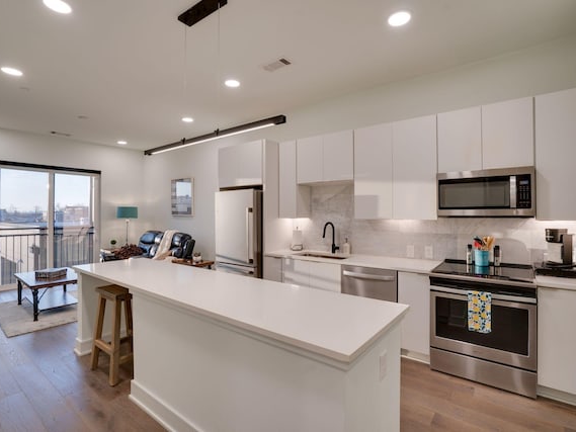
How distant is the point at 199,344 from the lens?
189 centimetres

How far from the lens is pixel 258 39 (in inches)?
108

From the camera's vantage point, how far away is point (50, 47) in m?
2.89

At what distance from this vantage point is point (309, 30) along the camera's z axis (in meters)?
2.61

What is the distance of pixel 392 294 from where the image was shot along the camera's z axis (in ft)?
9.77

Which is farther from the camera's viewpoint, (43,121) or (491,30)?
(43,121)

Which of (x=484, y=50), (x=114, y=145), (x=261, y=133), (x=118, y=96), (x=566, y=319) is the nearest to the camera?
(x=566, y=319)

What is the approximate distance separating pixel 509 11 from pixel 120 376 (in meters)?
4.34

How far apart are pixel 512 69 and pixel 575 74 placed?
47 cm

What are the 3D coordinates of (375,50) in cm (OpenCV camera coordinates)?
(81, -154, 290)

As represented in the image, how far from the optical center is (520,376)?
2364 mm

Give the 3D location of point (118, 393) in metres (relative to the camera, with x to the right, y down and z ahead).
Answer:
(-1.34, 1.41, 2.51)

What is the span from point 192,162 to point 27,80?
2.99m

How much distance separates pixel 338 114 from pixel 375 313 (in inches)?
123

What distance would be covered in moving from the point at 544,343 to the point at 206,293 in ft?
8.10

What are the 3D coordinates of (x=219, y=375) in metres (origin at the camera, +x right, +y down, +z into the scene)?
(-0.39, 0.90, 1.78)

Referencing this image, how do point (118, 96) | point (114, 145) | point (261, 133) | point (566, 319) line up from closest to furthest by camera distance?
point (566, 319) → point (118, 96) → point (261, 133) → point (114, 145)

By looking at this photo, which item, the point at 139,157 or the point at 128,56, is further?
the point at 139,157

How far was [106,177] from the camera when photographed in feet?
22.9

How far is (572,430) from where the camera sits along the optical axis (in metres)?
2.01

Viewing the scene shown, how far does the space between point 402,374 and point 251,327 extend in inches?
78.2

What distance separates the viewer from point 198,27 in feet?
8.50
